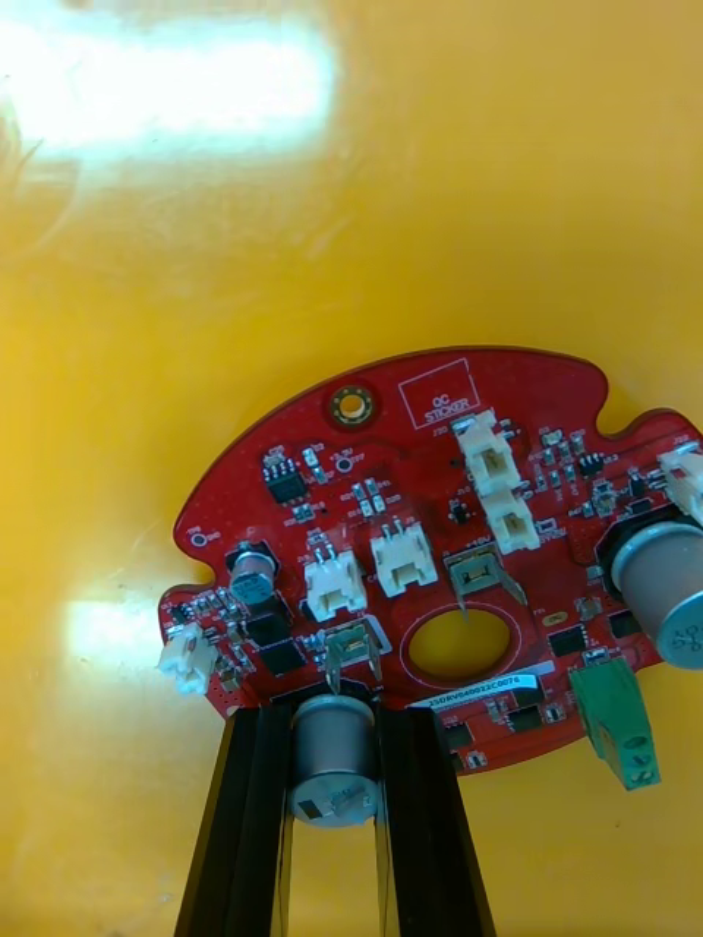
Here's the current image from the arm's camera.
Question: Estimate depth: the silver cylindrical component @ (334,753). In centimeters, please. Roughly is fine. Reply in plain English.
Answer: The range from the camera to the silver cylindrical component @ (334,753) is 9 cm.

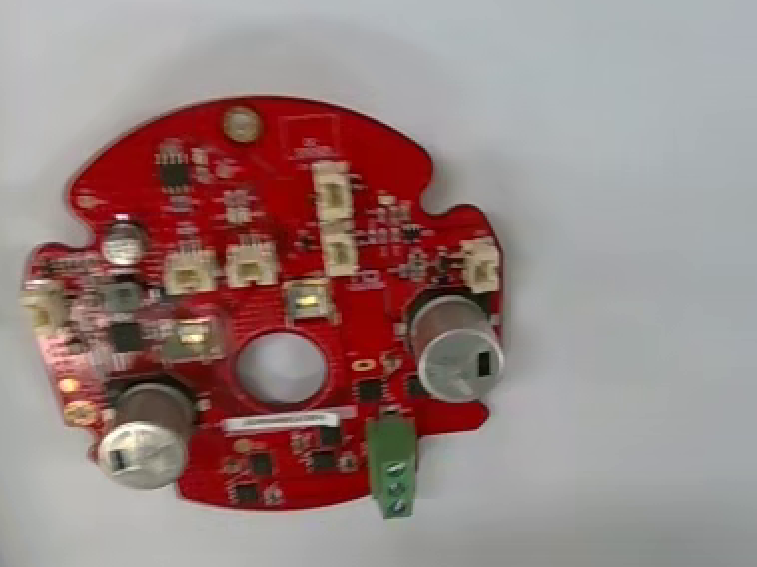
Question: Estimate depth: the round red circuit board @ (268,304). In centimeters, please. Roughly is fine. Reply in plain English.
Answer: The range from the camera to the round red circuit board @ (268,304) is 15 cm.

